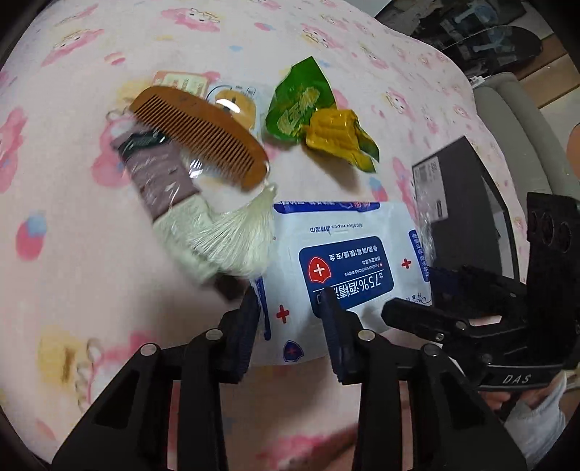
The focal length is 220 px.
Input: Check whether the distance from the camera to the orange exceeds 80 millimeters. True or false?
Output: This photo doesn't show any orange.
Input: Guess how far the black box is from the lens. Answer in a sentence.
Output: Its depth is about 201 millimeters.
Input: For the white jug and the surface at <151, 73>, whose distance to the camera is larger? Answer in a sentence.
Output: I can't find the white jug in this picture.
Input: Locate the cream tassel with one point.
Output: <236, 238>
